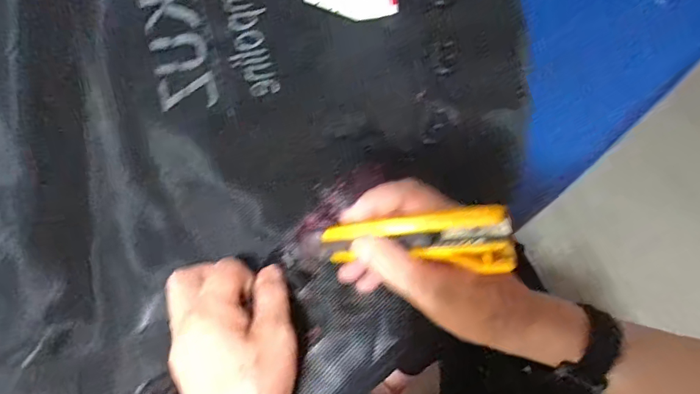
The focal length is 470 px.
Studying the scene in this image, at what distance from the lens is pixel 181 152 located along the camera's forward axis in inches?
15.84

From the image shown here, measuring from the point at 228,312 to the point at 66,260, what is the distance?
0.552ft

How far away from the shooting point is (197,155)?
40.4 centimetres

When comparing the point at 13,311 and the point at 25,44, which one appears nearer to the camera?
the point at 13,311

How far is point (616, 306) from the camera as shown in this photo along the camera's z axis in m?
1.171

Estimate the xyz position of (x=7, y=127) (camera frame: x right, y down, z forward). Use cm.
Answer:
(-30.2, -6.1, 41.0)

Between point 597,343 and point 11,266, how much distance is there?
437 millimetres

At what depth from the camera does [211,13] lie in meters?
0.461

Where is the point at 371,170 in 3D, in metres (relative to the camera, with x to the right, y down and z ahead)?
(0.018, -0.023, 0.396)

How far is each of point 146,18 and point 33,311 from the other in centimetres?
28.2

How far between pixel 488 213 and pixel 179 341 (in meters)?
0.209

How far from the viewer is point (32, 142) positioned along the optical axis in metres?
0.404

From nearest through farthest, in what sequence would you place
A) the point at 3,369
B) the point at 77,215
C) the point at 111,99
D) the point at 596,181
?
the point at 3,369 < the point at 77,215 < the point at 111,99 < the point at 596,181

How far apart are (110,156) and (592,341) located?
1.321 feet

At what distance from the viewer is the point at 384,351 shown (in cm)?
35.2

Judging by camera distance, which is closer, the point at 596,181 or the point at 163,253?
the point at 163,253

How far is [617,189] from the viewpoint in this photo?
1.098 meters

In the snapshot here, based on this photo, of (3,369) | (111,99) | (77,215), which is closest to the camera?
(3,369)

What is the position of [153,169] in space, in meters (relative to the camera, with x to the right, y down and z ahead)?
(-0.167, -0.023, 0.395)

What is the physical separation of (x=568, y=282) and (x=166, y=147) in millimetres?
1151

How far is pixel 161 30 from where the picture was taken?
0.449m

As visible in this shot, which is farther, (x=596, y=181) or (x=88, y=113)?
(x=596, y=181)

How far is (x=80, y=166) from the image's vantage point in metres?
0.396
